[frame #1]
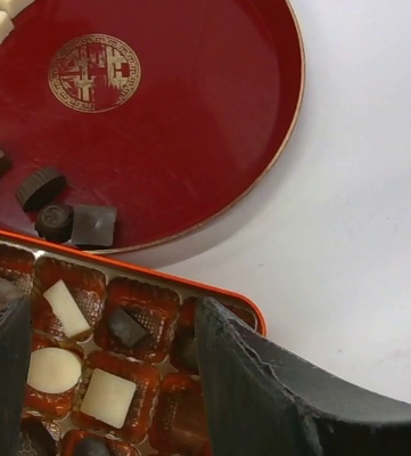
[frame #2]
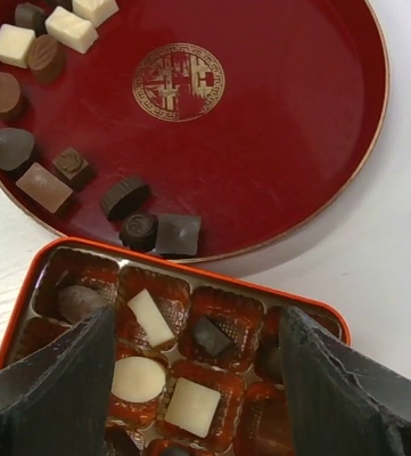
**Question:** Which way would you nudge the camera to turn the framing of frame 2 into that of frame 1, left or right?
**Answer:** right

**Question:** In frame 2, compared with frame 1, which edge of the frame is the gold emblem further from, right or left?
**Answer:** left

